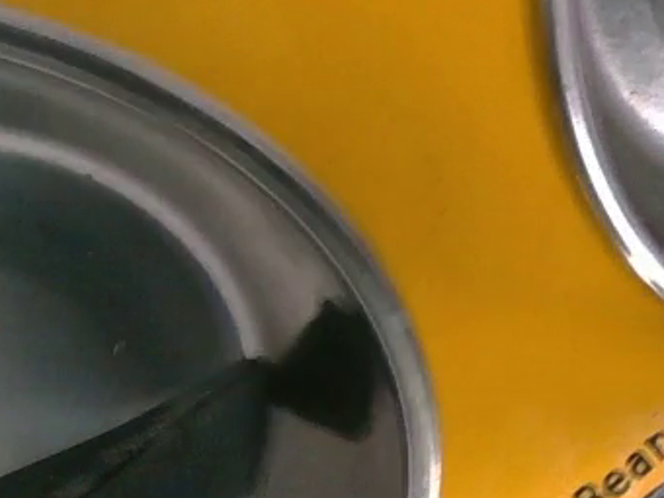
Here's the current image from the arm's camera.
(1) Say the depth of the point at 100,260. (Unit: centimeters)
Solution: 14.9 cm.
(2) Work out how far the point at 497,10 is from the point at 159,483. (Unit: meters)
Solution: 0.079 m.
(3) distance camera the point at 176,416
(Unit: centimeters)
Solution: 12.0 cm.
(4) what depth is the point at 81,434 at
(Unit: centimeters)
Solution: 16.1 cm.
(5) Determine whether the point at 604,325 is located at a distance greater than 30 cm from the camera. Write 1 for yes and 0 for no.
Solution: 0
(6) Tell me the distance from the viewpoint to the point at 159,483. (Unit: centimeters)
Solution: 10.9 cm.
